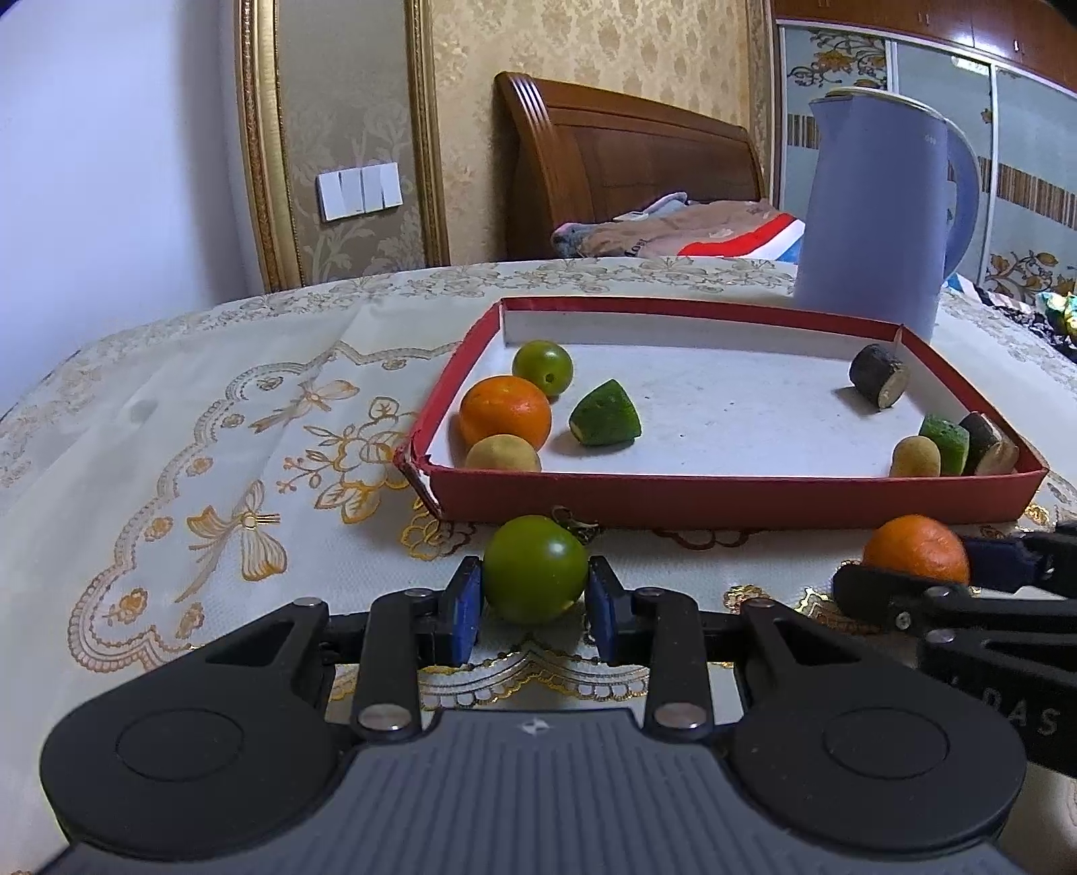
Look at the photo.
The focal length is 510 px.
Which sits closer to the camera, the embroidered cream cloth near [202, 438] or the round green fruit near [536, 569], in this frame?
The round green fruit.
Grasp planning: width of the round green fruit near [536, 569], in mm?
31 millimetres.
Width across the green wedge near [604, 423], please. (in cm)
3.2 centimetres.
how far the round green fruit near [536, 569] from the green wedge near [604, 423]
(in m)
0.111 metres.
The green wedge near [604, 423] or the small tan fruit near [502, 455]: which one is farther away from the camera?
The green wedge.
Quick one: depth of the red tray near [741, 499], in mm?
177 millimetres.
